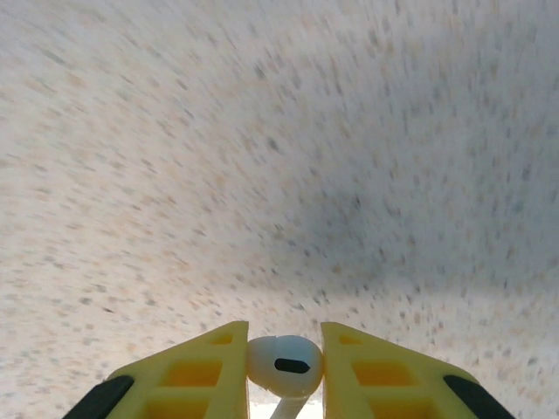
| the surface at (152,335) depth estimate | 0.15 m. |
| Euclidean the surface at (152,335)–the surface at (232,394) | 0.11 m. |
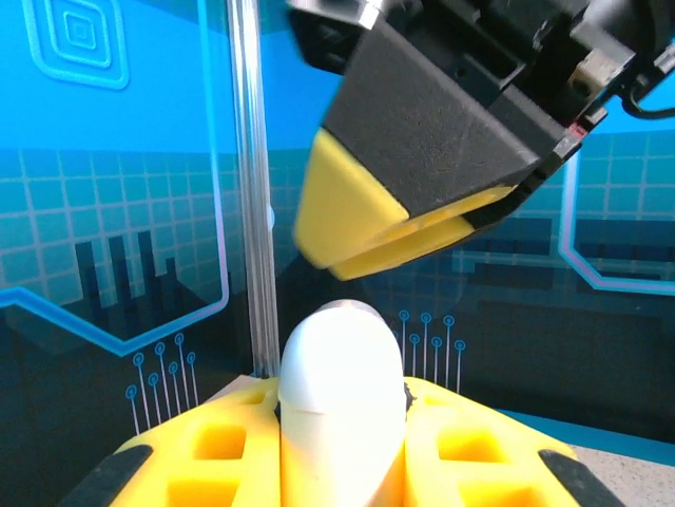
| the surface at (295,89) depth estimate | 0.68 m. |
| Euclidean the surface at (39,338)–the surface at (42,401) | 0.07 m. |
